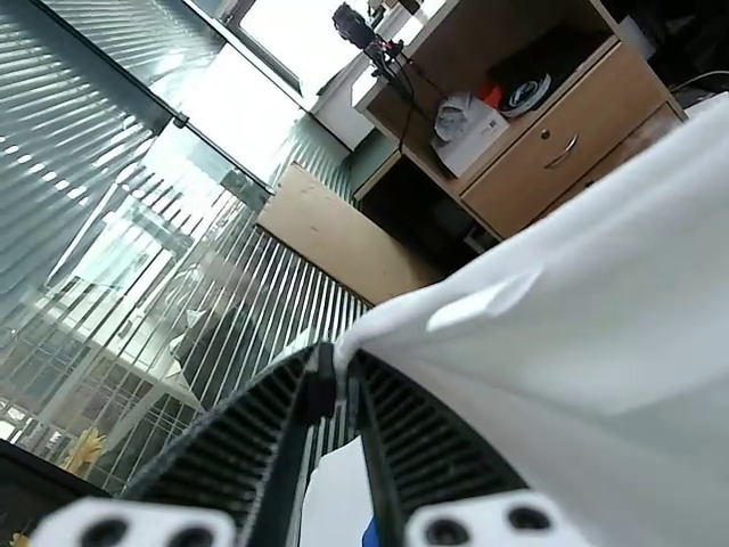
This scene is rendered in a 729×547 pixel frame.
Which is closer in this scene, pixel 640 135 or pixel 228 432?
pixel 228 432

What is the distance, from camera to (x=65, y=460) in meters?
0.709

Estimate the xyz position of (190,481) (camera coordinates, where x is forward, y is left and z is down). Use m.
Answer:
(0.082, 0.028, 0.033)

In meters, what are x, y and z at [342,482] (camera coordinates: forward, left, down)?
(0.713, 0.031, 0.288)

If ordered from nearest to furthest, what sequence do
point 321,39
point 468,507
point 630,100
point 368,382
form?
point 468,507, point 368,382, point 630,100, point 321,39

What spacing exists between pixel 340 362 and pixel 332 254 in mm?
1312

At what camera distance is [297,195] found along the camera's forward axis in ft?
4.944

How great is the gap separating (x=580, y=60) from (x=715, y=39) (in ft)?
2.980

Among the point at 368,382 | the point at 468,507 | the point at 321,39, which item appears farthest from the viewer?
the point at 321,39

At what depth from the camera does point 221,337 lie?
104.8 centimetres

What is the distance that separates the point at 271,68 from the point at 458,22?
113.8 centimetres

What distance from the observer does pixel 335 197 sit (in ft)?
5.452

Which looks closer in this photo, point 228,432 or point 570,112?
point 228,432

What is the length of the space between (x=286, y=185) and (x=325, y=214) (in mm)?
144

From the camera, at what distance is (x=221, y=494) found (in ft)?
0.264

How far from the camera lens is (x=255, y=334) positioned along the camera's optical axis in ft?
3.682

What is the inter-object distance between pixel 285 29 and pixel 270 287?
4.868 feet

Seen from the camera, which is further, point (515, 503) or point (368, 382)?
point (368, 382)

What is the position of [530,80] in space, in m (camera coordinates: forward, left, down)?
(1.375, -0.441, -0.515)

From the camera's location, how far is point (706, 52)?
1.764 meters

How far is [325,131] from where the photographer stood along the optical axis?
2.242m

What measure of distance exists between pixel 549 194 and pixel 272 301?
75.0 cm

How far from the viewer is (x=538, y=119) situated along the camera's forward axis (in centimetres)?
123.2
